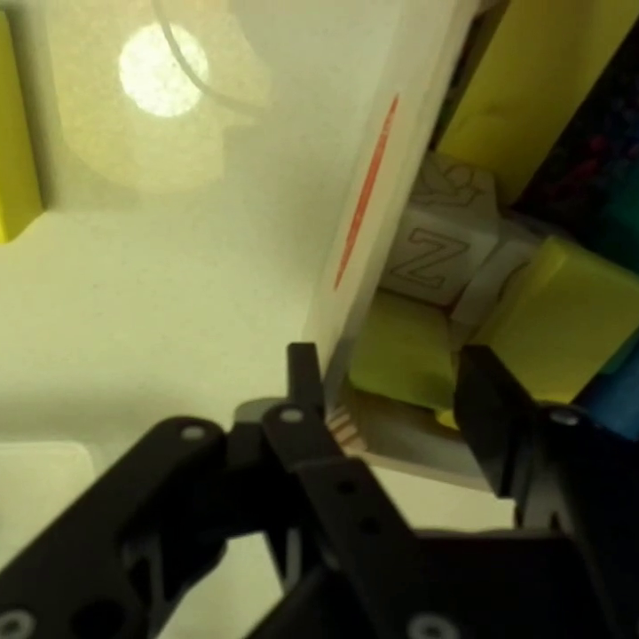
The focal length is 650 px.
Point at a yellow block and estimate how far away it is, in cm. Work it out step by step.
Position in the image: (402, 355)
Opposite edges: (396, 399), (422, 303)
Size in pixels = √((422 - 396)² + (399 - 303)²) = 99 px
Actual size ≈ 2.8 cm
Distance from the camera = focal length × actual size / size in pixels = 650 × 2.8 / 99 = 18.4 cm
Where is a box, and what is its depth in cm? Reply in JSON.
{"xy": [413, 115], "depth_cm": 13.5}
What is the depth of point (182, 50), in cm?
18.9
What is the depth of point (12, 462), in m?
0.263
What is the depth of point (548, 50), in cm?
16.4
